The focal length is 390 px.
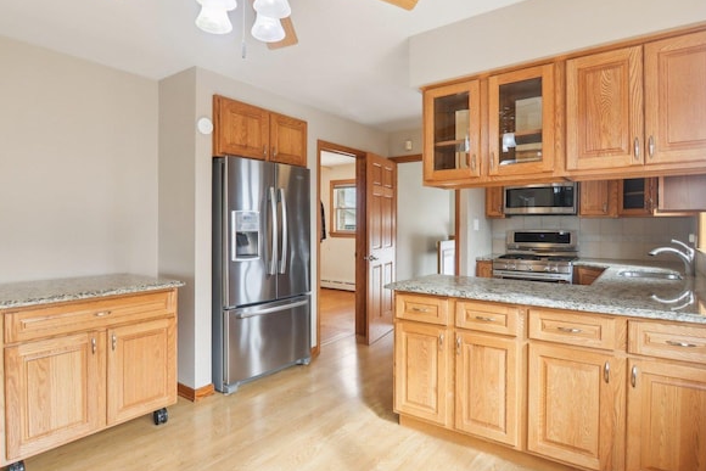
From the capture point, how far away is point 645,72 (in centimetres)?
181

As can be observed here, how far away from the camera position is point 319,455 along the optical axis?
2195mm

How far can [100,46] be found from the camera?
2.53 meters

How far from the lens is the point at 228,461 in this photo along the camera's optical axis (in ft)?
7.03

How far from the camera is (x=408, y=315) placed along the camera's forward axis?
93.8 inches

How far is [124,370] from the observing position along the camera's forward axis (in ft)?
7.78

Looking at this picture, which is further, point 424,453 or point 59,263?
point 59,263

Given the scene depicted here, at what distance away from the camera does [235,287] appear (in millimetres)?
2970

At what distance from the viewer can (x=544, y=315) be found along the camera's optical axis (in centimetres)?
195

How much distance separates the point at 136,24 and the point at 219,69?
0.68 meters

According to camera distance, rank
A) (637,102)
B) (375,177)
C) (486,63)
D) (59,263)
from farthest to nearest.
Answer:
(375,177) > (59,263) > (486,63) > (637,102)

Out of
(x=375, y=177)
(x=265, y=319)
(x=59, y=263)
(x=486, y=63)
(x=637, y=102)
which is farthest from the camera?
(x=375, y=177)

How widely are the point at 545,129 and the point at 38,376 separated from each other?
293cm

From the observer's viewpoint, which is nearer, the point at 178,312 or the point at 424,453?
the point at 424,453

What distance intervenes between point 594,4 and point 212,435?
10.2 feet

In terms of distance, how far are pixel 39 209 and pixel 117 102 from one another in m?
0.93

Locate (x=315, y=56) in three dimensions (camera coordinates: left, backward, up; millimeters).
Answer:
(249, -2644, 1210)

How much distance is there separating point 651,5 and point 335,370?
319 centimetres

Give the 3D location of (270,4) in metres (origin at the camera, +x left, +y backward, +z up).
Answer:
(0.29, -1.40, 0.83)

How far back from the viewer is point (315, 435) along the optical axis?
7.90ft

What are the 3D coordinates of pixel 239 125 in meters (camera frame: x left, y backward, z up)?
(0.89, -3.07, 0.86)

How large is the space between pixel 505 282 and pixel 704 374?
39.9 inches
